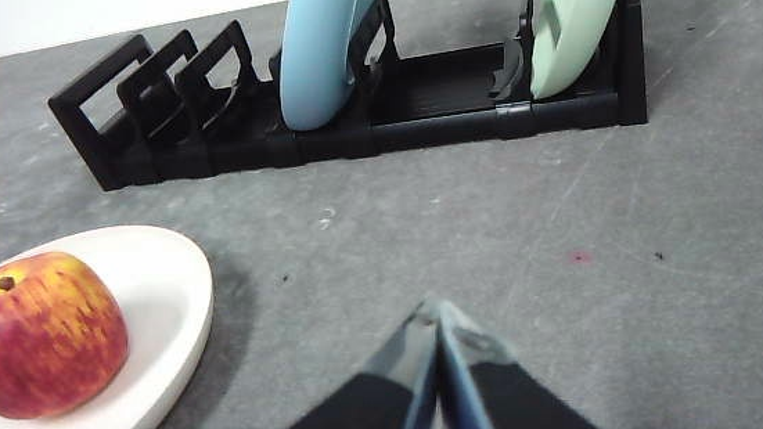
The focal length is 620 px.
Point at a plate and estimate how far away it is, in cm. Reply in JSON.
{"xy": [173, 306], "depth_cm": 33.7}
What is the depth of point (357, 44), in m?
0.40
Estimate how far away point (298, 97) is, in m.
0.38
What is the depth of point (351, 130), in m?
0.42
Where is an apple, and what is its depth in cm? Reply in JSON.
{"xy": [49, 335], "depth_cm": 26.6}
